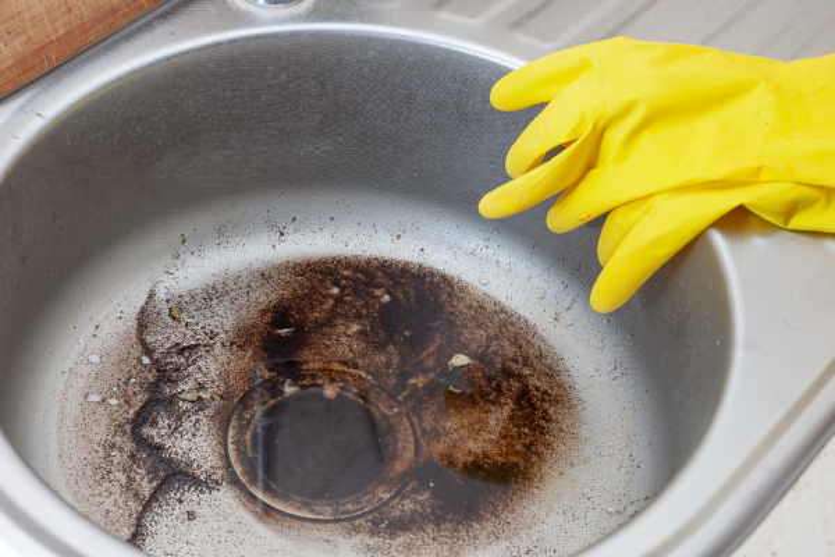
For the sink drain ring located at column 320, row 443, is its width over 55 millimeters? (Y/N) Y.
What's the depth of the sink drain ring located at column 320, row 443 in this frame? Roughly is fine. I'd estimate 54 centimeters.
